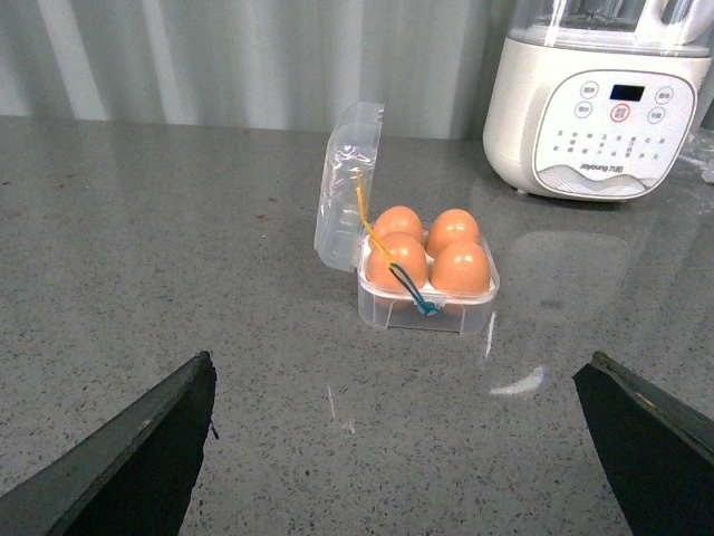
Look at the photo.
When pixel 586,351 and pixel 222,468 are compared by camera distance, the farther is pixel 586,351.
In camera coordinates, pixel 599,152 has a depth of forty-seven centimetres.
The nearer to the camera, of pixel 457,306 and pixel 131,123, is pixel 457,306.
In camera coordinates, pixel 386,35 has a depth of sixty-seven centimetres.
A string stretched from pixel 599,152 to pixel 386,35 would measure thirty-seven centimetres.
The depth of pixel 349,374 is twenty-seven centimetres.
